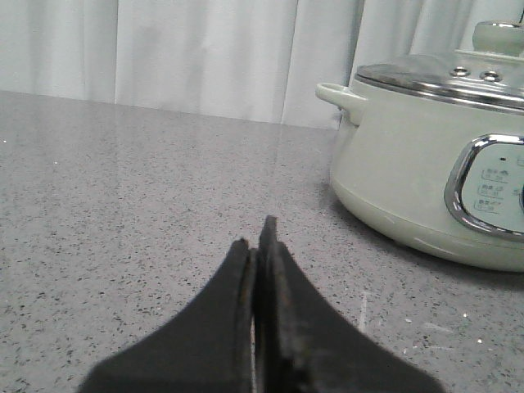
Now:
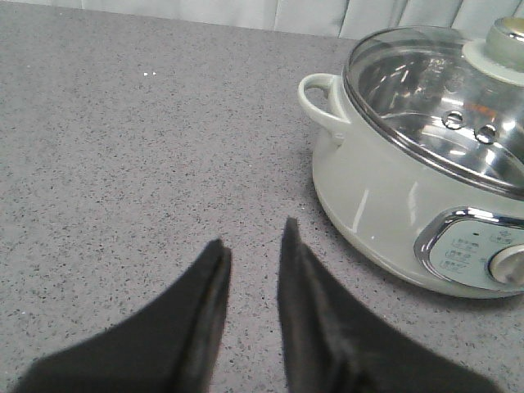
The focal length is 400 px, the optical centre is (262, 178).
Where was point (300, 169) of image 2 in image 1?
[317, 192]
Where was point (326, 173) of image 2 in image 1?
[346, 162]
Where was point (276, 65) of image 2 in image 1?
[286, 139]
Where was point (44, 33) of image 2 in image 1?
[80, 111]
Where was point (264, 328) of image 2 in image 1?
hidden
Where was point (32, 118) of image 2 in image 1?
[63, 149]
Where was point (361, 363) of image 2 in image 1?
on the gripper
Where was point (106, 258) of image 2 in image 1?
[126, 229]
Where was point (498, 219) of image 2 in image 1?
[522, 140]
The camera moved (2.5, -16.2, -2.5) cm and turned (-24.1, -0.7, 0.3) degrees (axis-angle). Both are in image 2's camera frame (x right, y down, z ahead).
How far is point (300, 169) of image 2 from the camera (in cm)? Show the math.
Same point in image 1: (317, 192)
Lens distortion: small
Corrected for the turn = (317, 192) rotated by (24.1, 0.7, -0.3) degrees = (326, 15)
Disparity in y = 15 - 169 = -154 px
Pixels from centre = 15 - 178 = -163 px
Depth = (focal length * move down - pixels from centre * move ahead) / disparity = (400 * (-16.2) - (-163) * (-2.5)) / (-154) = (-6480 - 407.5) / (-154) = -6887.5 / (-154) = 44.7 cm
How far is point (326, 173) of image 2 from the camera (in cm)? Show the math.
Same point in image 1: (346, 162)
Lens distortion: small
Corrected for the turn = (346, 162) rotated by (24.1, 0.7, -0.3) degrees = (361, -21)
Disparity in y = -21 - 173 = -194 px
Pixels from centre = -21 - 178 = -199 px
Depth = (focal length * move down - pixels from centre * move ahead) / disparity = (400 * (-16.2) - (-199) * (-2.5)) / (-194) = (-6480 - 497.5) / (-194) = -6977.5 / (-194) = 36.0 cm
